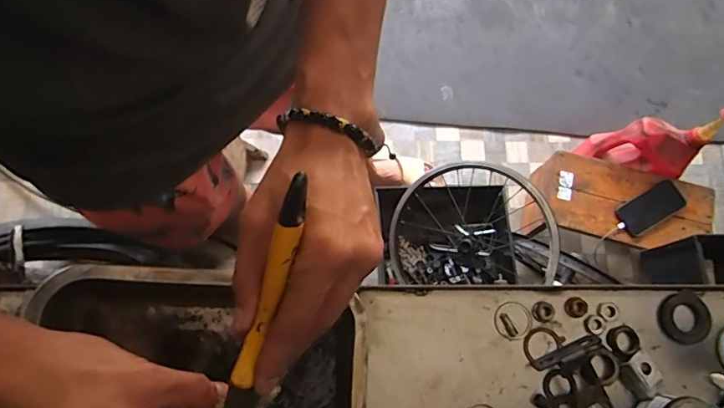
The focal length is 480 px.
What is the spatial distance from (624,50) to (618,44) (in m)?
0.028

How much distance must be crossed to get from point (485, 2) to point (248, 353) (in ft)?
5.082

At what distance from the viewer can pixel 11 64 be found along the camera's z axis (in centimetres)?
28.3

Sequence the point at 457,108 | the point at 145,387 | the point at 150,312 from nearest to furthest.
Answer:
the point at 145,387 < the point at 150,312 < the point at 457,108

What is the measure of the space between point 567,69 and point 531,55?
0.425 feet

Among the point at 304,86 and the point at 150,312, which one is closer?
the point at 304,86

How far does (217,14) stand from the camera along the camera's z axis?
336mm

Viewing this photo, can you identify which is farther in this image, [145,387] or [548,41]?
[548,41]

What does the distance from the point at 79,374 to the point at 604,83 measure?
165.6cm

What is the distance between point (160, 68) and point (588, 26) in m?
1.614

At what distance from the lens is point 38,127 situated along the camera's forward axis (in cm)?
33.5

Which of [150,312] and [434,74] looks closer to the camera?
[150,312]

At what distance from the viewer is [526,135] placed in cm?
145.4

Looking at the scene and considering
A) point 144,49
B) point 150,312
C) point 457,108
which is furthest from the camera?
point 457,108

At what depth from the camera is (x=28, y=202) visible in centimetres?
138.2

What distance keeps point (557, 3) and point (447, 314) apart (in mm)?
1472

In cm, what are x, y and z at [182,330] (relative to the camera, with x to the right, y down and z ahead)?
(-15.4, 10.9, 42.1)

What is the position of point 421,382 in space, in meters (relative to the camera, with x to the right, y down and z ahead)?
(0.053, 0.157, 0.423)

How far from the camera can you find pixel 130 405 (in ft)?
0.915

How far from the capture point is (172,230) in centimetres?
62.1

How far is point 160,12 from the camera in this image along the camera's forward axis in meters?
0.304

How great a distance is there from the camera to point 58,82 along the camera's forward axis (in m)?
0.314

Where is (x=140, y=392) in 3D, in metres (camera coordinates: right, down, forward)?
(-0.129, 0.110, 0.285)
